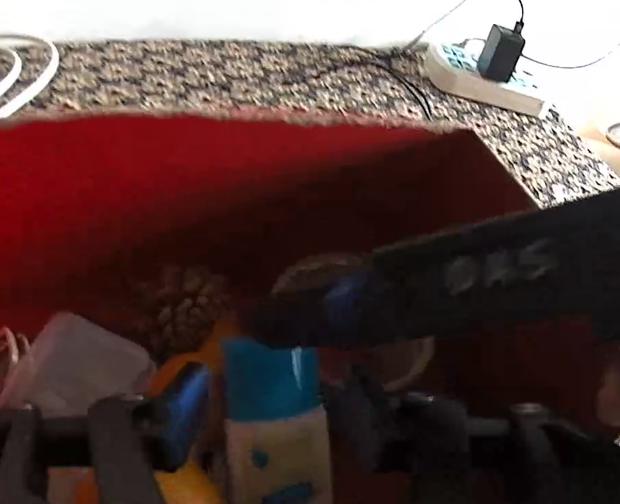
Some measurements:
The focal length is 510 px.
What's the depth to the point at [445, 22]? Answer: 658 mm.
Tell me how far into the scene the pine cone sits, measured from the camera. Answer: 235 mm.
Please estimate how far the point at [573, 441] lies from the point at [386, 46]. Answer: 659 mm.
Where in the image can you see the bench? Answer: Not in this picture.
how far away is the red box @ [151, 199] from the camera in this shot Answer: 229 mm.
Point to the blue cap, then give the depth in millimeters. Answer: [275, 411], 186 mm
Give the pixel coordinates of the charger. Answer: [487, 75]
